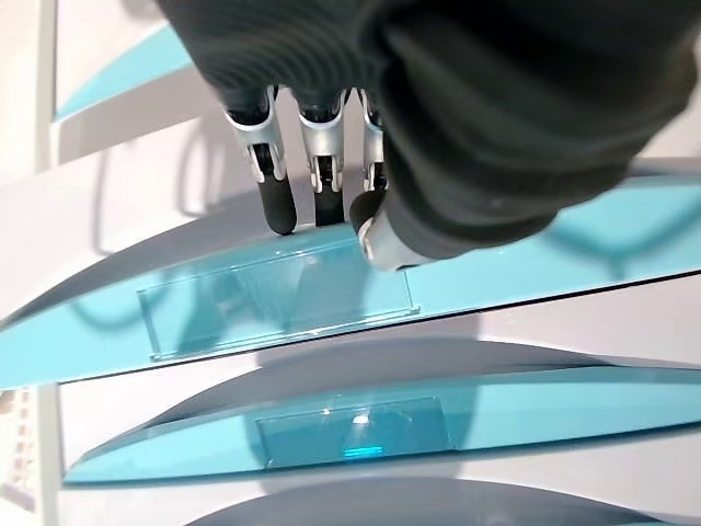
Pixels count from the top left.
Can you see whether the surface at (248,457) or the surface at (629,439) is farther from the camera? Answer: the surface at (248,457)
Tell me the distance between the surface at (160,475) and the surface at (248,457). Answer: 4.3 cm
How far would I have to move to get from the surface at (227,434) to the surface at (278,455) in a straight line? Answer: 2.6 cm
